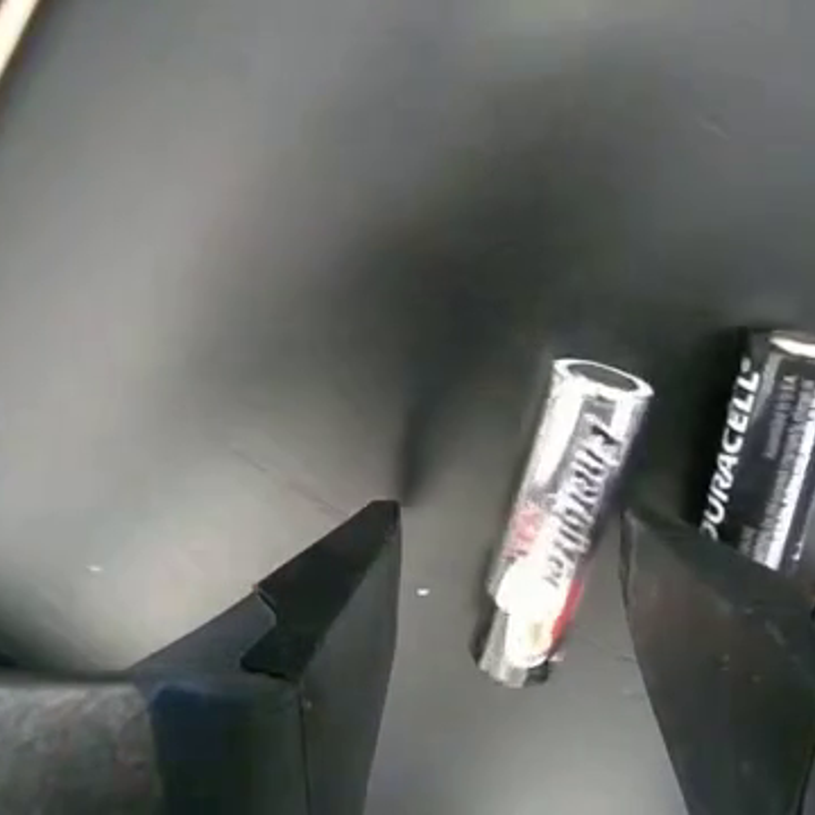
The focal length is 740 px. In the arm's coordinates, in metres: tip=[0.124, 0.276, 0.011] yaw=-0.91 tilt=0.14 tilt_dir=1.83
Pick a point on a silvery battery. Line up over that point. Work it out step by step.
Silvery battery: pixel (560, 519)
Spot straight below the gripper: (513, 541)
Gap right in the picture ≈ 0.006 m
Gap up in the picture ≈ 0.005 m
Picture right, in the arm's axes = (cos(yaw), sin(yaw)) = (cos(-0.91), sin(-0.91)) = (0.614, -0.790)
Picture up, in the arm's axes = (-sin(yaw), cos(yaw)) = (0.790, 0.614)
Move = gap right × picture right + gap up × picture up = 0.006 × (0.614, -0.790) + 0.005 × (0.790, 0.614) = (0.008, -0.002) m
Goal = tip + move = (0.124, 0.276) + (0.008, -0.002) = (0.132, 0.274) m
Distance to move = √(0.008² + (-0.002)²) = 0.008 m
Lined up before moving (within 0.02 m)? 0.008 < 0.02, so yes
